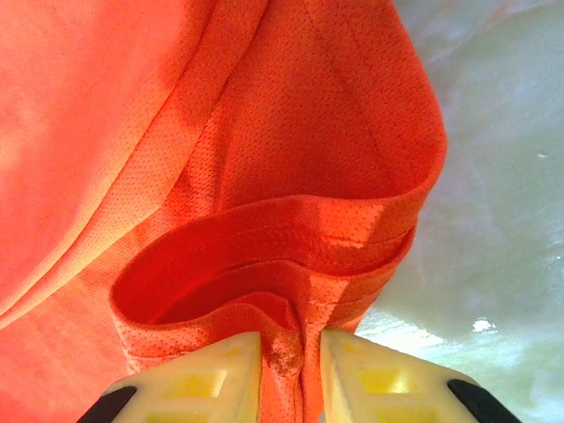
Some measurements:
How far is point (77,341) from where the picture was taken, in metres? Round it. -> 0.17
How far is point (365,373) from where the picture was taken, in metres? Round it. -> 0.07
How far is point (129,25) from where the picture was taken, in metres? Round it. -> 0.10
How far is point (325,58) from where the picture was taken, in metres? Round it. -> 0.09
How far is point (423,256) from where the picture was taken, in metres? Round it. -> 0.09
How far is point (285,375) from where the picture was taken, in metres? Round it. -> 0.09
